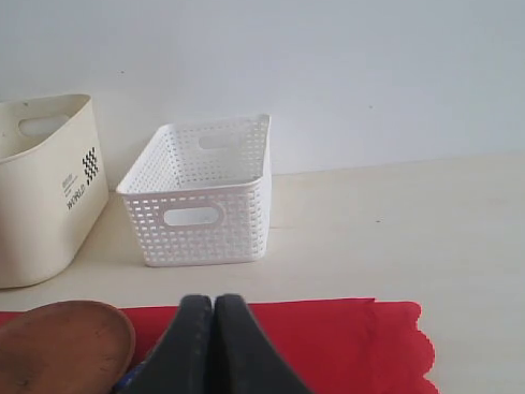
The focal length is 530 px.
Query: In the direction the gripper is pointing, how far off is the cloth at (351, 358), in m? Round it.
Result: 0.21 meters
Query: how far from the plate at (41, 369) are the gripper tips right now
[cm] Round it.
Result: 34 centimeters
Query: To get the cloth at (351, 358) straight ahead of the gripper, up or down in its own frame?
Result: down
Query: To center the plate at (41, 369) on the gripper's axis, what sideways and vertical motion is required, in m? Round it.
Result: left: 0.13 meters, down: 0.21 meters
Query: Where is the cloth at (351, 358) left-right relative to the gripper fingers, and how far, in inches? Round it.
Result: right: 4 inches
